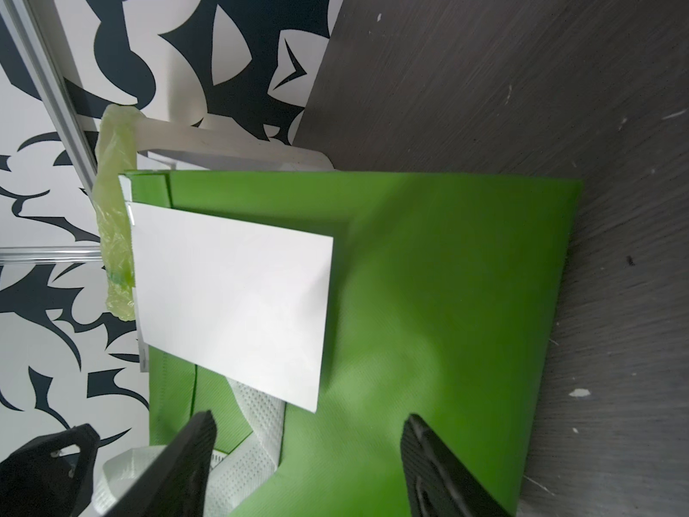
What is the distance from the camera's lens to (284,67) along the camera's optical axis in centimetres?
50.5

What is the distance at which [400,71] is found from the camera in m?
0.321

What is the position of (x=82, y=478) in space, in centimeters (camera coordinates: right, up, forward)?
(-20.0, -15.6, 19.9)

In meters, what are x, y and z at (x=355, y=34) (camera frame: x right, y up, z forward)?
(0.012, 0.285, 0.401)

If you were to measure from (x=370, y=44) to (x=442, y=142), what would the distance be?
0.190 m

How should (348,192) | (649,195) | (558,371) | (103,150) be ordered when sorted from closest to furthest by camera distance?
1. (348,192)
2. (649,195)
3. (558,371)
4. (103,150)

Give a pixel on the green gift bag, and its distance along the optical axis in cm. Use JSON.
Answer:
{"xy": [432, 291], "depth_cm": 14.5}

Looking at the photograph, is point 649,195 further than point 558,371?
No

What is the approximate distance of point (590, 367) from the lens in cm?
18.4

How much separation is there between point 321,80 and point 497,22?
331 mm

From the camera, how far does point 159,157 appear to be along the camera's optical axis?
0.711 feet

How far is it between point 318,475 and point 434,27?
34.9 centimetres

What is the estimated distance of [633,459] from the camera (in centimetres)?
16.8

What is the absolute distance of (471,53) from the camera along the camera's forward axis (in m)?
0.246

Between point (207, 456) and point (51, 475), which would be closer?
point (207, 456)

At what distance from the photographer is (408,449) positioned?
0.291 feet

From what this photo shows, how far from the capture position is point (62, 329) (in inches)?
26.48

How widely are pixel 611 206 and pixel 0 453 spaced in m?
1.043
